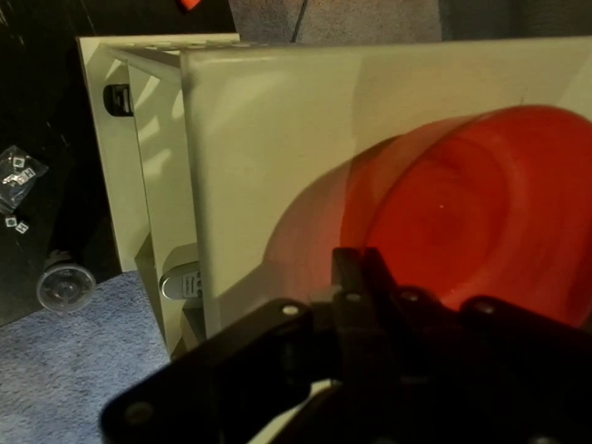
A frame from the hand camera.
From where the picture was taken, the shallow red bowl at (x=489, y=213) is about 9 inches away.
From where the picture was taken, the point at (x=571, y=66) is about 10 inches away.
From where the picture was taken, the point at (x=46, y=56) is about 30 inches away.
From where the picture was taken, the point at (x=234, y=214) is about 7 inches away.
From where the picture was taken, the point at (x=361, y=357) is about 4 inches away.
From where the picture was taken, the point at (x=509, y=95) is about 9 inches away.
